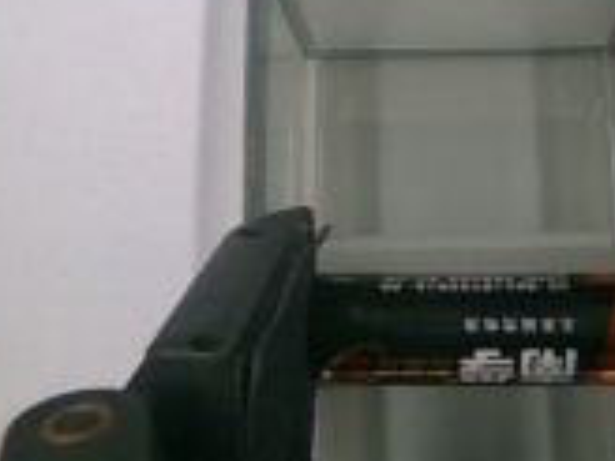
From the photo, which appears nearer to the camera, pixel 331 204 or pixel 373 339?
pixel 373 339

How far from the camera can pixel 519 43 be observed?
0.155 meters

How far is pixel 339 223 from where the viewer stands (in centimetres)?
15.9

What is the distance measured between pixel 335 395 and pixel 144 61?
0.256 feet

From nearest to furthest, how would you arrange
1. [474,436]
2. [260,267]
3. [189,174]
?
[260,267], [474,436], [189,174]

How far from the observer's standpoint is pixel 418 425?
14.9cm

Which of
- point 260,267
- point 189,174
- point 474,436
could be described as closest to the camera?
point 260,267

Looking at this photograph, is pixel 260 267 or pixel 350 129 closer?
pixel 260 267

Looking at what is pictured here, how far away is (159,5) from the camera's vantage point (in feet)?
0.575

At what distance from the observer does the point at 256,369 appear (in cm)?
7.0

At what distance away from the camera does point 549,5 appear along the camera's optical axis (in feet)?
0.460

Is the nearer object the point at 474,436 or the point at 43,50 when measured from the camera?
the point at 474,436

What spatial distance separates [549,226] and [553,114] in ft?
0.075

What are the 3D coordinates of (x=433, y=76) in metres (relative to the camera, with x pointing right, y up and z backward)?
(0.025, 0.031, -0.161)

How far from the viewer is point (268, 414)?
73mm

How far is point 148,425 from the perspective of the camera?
0.065 meters

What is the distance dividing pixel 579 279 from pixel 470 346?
1.4 cm

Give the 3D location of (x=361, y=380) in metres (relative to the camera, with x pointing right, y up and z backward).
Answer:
(0.006, -0.016, -0.088)

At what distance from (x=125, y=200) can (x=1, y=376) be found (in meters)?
0.040

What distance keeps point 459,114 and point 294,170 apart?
0.034 m

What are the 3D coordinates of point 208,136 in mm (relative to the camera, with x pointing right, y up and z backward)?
(-19, 19, -168)

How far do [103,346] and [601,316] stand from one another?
107 millimetres

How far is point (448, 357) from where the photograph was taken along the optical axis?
83 millimetres
